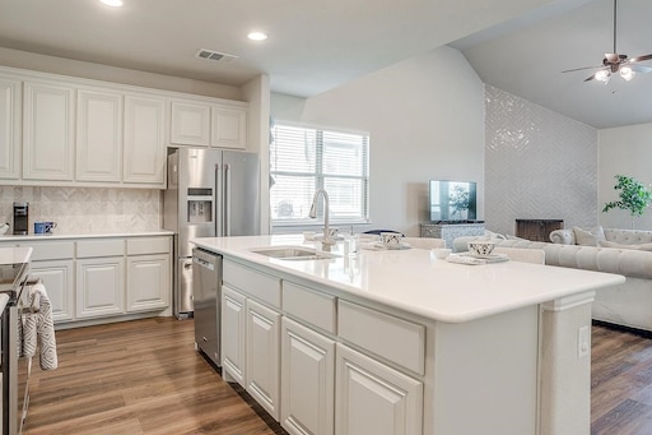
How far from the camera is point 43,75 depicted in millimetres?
3874

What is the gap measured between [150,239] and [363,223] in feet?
11.0

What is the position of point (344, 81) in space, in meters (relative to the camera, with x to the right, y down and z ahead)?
(0.21, -1.60, 4.96)

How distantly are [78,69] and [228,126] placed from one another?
161 cm

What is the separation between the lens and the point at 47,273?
372cm

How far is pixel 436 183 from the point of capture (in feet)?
23.4

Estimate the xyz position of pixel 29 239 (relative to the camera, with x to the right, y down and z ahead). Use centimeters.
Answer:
(-259, 19, 365)

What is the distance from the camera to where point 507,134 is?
839 cm

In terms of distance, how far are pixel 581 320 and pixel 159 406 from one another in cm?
227

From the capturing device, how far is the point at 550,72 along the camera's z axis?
7.35m

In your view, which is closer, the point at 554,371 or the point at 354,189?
the point at 554,371

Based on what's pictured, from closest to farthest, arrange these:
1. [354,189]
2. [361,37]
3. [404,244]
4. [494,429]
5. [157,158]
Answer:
[494,429] → [404,244] → [361,37] → [157,158] → [354,189]

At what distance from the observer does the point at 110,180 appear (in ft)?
13.9

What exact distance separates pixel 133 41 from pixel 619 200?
8757mm

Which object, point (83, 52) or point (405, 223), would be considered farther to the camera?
point (405, 223)

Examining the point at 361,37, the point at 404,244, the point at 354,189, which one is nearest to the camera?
the point at 404,244

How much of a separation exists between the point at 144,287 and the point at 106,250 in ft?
1.74

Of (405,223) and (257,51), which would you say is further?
(405,223)

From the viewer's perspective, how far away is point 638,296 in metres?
3.91

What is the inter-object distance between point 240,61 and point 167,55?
710mm

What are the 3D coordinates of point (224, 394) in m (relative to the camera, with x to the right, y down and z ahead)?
(-0.64, 1.11, 2.64)

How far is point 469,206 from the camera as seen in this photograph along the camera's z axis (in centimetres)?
755

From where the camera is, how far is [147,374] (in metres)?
2.95
